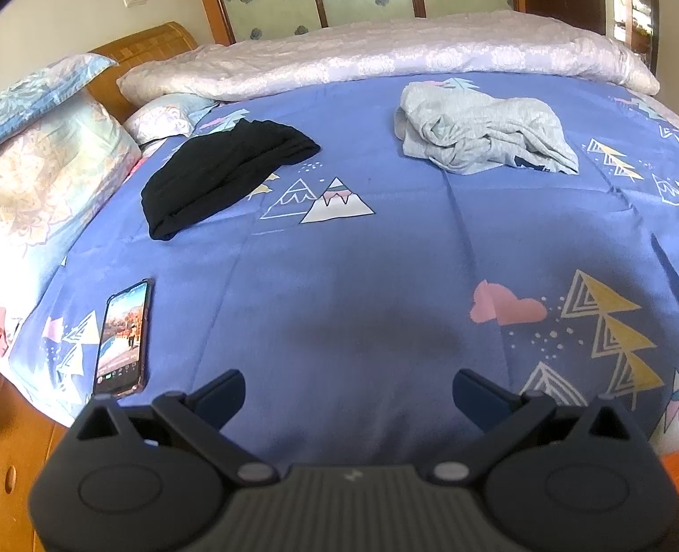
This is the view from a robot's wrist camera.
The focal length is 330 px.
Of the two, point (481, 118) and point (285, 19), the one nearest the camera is point (481, 118).
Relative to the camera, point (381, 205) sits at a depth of 38 cm.
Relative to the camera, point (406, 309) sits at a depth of 26 cm.
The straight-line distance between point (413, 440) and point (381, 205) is 26 cm.
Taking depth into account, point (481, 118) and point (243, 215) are 34 cm apart.
